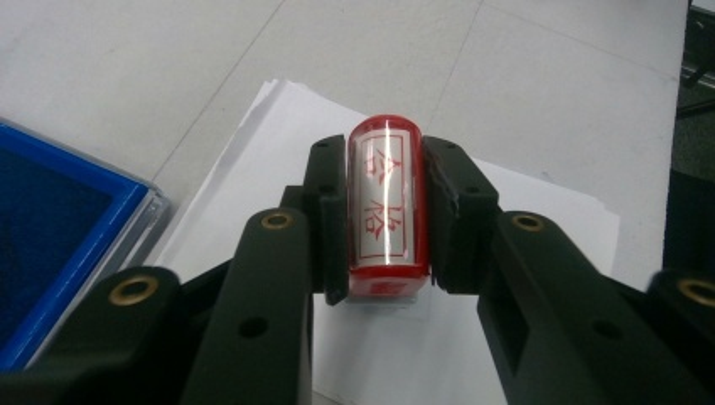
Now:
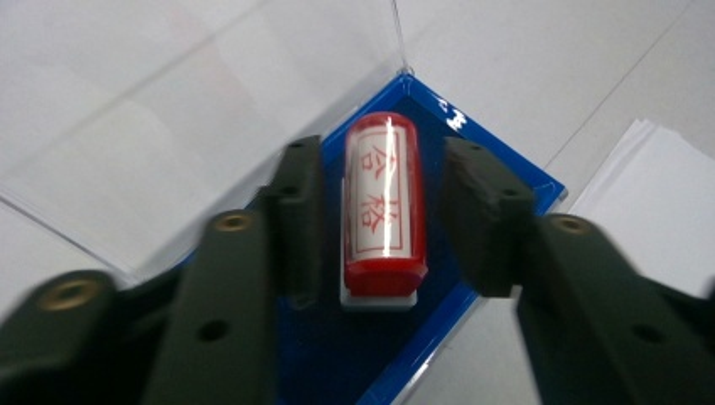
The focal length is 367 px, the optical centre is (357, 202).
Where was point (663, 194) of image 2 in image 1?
[291, 153]
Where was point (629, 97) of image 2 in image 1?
[260, 58]
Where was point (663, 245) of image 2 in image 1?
hidden
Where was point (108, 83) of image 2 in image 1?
out of view
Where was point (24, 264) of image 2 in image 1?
out of view
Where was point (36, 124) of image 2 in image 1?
out of view
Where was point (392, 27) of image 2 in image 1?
out of view
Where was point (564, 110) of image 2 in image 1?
[188, 91]
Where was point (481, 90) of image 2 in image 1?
[93, 92]
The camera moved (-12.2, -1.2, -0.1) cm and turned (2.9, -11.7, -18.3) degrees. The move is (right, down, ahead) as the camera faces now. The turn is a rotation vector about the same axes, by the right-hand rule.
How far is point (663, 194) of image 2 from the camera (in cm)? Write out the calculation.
In image 1: (291, 153)
Lens distortion: small
Corrected for the turn = (291, 153) rotated by (-2.9, 11.7, 18.3) degrees = (381, 166)
Shift in x = 381 - 663 = -282 px
Pixels from centre = 381 - 357 = 24 px
Depth = (focal length · move right - pixels from centre · move ahead) / shift = (367 · (-12.2) - 24 · (-0.1)) / (-282) = (-4477.4 - (-2.4)) / (-282) = -4475 / (-282) = 15.9 cm
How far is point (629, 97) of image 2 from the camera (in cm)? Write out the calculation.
In image 1: (260, 58)
Lens distortion: small
Corrected for the turn = (260, 58) rotated by (-2.9, 11.7, 18.3) degrees = (382, 71)
Shift in x = 382 - 629 = -247 px
Pixels from centre = 382 - 357 = 25 px
Depth = (focal length · move right - pixels from centre · move ahead) / shift = (367 · (-12.2) - 25 · (-0.1)) / (-247) = (-4477.4 - (-2.5)) / (-247) = -4474.9 / (-247) = 18.1 cm
